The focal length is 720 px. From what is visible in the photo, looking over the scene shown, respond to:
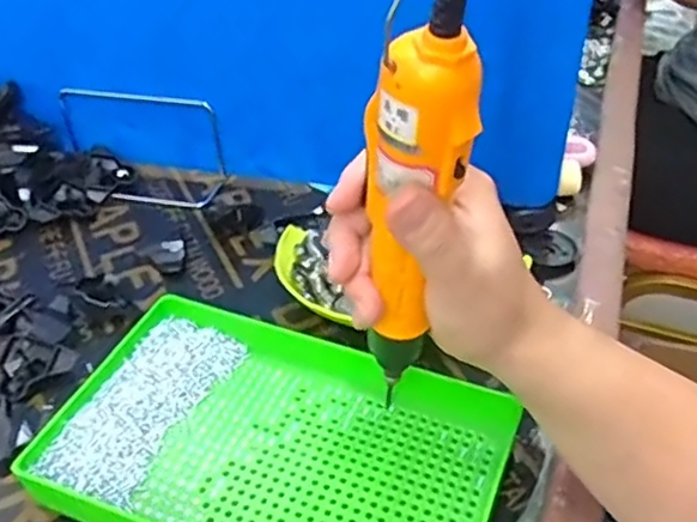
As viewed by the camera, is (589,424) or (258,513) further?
(258,513)

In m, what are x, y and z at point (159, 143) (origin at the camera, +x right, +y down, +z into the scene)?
(-0.170, -0.106, 0.652)

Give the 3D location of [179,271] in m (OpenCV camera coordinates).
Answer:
(-0.132, 0.008, 0.562)

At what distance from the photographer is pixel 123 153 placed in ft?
2.186

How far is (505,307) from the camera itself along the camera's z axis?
31.9 centimetres

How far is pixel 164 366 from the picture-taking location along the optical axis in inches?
18.02

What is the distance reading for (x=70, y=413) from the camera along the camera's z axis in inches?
16.68

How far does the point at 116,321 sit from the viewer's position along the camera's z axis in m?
0.524

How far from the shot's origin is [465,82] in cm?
26.0

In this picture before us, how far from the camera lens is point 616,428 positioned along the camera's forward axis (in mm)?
338

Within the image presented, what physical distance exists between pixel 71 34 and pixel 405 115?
1.510 feet

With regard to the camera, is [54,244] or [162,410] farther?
[54,244]

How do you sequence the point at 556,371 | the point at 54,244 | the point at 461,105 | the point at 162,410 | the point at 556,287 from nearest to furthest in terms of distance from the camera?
the point at 461,105
the point at 556,371
the point at 162,410
the point at 556,287
the point at 54,244

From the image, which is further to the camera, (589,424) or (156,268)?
(156,268)

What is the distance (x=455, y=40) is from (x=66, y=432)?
0.312m

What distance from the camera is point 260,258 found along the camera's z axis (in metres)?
0.570

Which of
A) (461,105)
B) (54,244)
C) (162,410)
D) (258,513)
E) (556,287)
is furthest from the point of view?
(54,244)

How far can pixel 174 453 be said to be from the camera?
424mm

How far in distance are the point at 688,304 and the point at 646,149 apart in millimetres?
217

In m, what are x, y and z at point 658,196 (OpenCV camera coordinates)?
(0.410, -0.085, 0.957)

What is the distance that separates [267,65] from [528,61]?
21.1 cm

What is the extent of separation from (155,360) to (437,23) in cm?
29.9

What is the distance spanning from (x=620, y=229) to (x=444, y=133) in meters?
0.358
